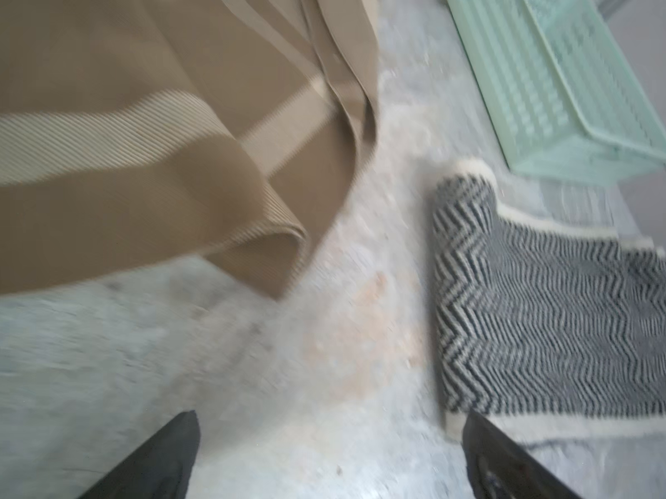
Sideways adjustment for the mint-green basket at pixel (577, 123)? Give it in metres. Answer: Something like 0.247 m right.
Tell me whether the hand should shift up or down, as the wrist camera sees it, to point at the cloth at pixel (152, 130). Answer: Should be up.
To center the gripper's aim on the mint-green basket, which vertical direction in the camera picture? Answer: Up, in the image.
left shift needed to align gripper with the cloth at pixel (152, 130)? Answer: Yes
Distance from the jaw tips to the cloth at pixel (152, 130) along the approach axis? Give it in metres. Answer: Around 0.113 m forward.
